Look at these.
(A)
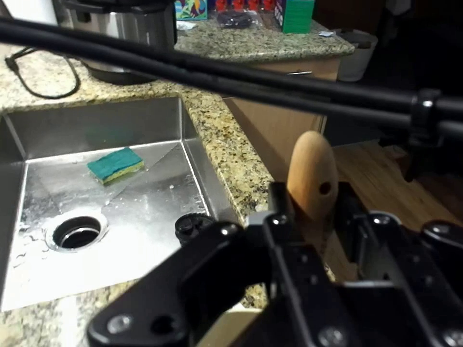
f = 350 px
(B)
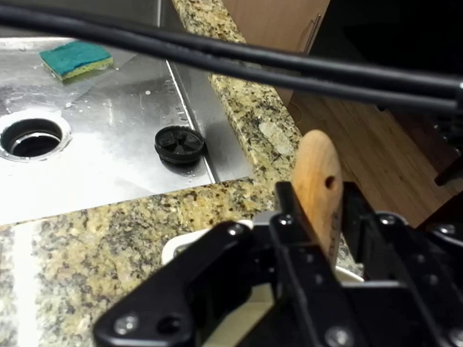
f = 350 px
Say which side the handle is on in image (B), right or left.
right
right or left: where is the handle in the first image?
right
